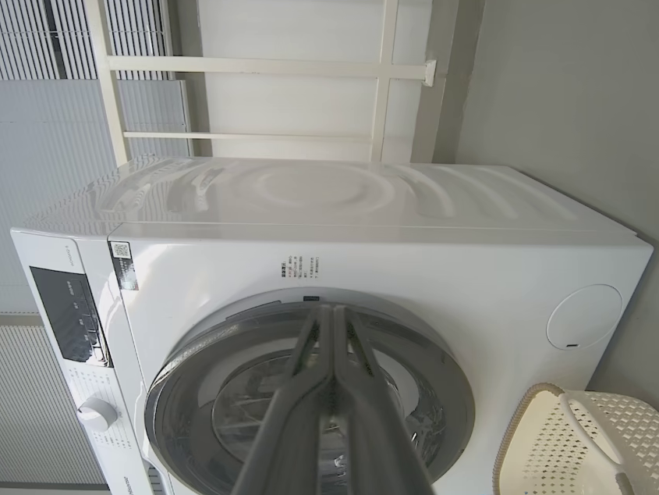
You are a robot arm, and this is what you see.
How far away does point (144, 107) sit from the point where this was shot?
110.2 cm
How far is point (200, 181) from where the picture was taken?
60.1 cm
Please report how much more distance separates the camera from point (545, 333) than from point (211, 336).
6.8 cm
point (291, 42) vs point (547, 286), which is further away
point (291, 42)
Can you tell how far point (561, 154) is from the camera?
65.8 cm
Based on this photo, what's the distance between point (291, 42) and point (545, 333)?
96.5 cm
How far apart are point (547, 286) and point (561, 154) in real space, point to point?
31.2 cm
